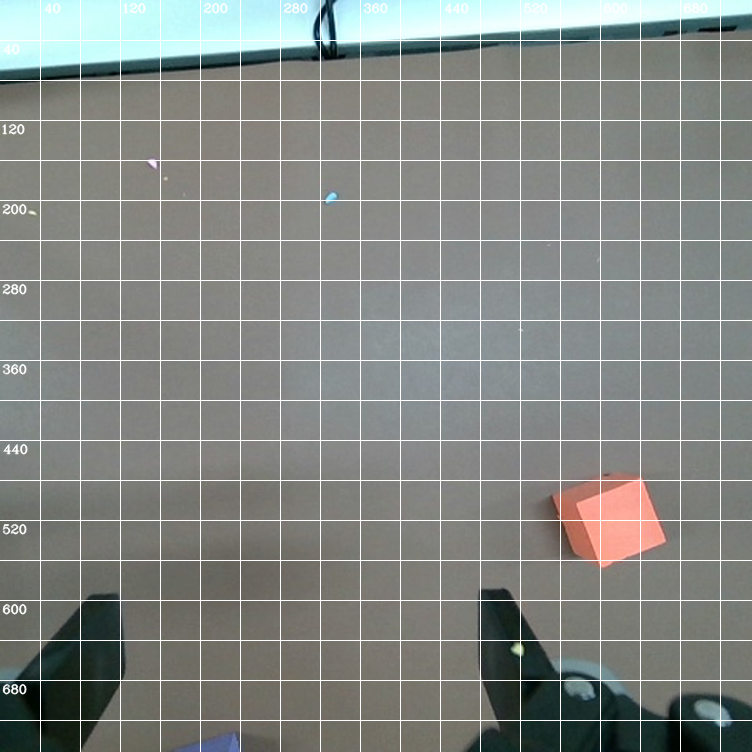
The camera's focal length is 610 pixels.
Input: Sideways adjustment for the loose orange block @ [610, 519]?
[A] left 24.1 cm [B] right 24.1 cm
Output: [B]
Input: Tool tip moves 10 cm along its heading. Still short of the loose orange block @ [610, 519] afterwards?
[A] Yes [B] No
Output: [A]
